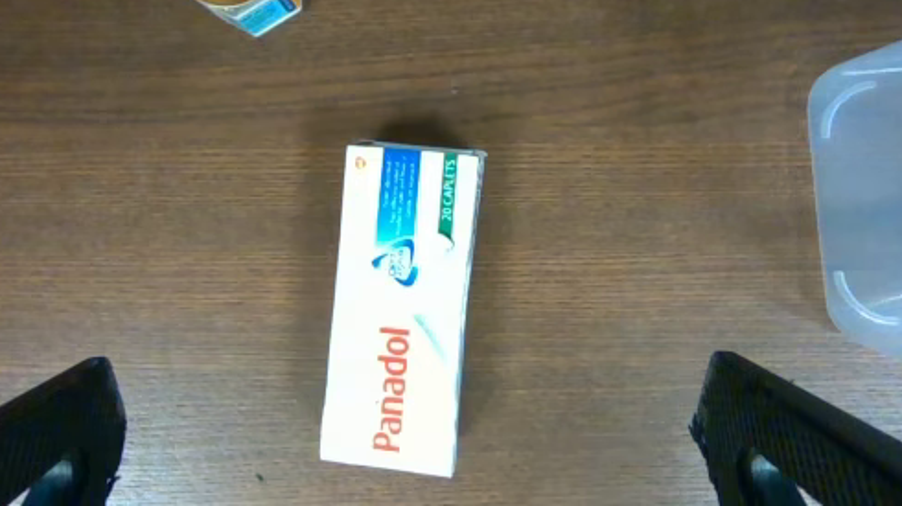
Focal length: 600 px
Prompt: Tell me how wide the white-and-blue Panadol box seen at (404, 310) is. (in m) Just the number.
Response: 0.048

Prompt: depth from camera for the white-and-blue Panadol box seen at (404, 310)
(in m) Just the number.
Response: 0.221

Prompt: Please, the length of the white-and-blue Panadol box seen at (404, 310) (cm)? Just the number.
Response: 12.0

